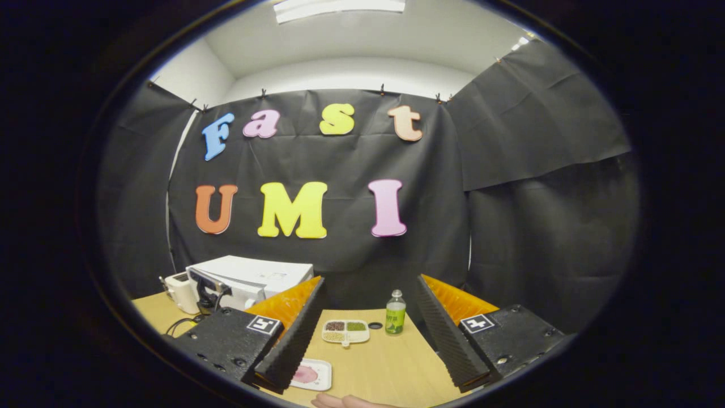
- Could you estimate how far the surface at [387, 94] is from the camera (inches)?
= 39.8
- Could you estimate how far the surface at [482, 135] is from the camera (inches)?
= 28.8
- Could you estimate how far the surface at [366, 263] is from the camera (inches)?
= 32.8
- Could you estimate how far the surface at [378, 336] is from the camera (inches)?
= 18.6
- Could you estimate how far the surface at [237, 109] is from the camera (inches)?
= 29.9
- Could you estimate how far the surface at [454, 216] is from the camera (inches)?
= 34.3
